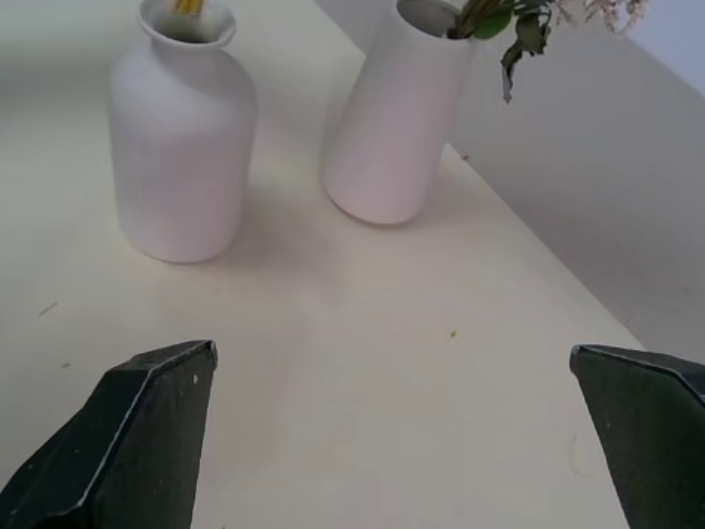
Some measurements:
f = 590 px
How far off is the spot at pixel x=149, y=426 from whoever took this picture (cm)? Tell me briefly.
Roughly 7.1 cm.
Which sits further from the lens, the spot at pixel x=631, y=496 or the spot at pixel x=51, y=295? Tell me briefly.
I think the spot at pixel x=51, y=295.
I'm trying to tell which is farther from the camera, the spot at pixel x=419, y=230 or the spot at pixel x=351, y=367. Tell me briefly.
The spot at pixel x=419, y=230 is farther.
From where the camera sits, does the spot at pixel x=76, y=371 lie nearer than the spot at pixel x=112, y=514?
Nope
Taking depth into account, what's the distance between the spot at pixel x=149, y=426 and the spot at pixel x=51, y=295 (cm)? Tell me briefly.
Close to 29.4 cm.
